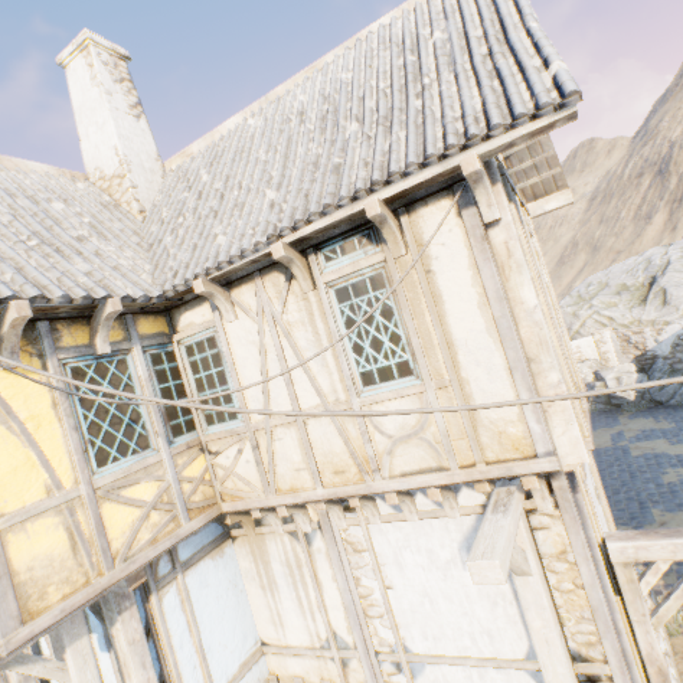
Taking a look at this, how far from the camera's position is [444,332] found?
4712mm

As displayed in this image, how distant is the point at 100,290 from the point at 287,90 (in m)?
4.56

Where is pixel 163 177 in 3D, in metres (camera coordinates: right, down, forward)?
(-3.37, -3.09, 8.57)

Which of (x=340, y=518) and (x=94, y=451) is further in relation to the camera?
(x=340, y=518)

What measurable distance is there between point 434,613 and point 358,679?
1677mm

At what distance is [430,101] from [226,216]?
282 centimetres

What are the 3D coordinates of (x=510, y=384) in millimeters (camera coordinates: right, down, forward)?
(1623, 405, 4493)

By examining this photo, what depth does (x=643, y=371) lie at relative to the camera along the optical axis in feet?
64.6

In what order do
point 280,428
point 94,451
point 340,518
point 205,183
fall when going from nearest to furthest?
point 94,451, point 280,428, point 340,518, point 205,183

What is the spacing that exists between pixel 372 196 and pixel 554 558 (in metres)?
4.29

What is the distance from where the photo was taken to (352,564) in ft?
20.3

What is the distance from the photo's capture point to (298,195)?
525cm

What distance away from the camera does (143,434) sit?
5.57m

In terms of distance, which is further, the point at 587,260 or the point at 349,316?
the point at 587,260

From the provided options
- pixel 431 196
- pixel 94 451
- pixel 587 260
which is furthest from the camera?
pixel 587 260

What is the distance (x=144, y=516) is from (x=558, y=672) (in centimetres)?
464

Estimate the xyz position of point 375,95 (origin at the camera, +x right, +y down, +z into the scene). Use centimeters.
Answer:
(41, -302, 563)

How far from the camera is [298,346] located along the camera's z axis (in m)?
5.49

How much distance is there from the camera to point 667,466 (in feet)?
42.9

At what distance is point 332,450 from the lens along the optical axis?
545cm

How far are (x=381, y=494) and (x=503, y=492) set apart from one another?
5.27ft

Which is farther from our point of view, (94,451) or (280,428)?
(280,428)

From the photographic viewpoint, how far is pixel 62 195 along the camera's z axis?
7038mm
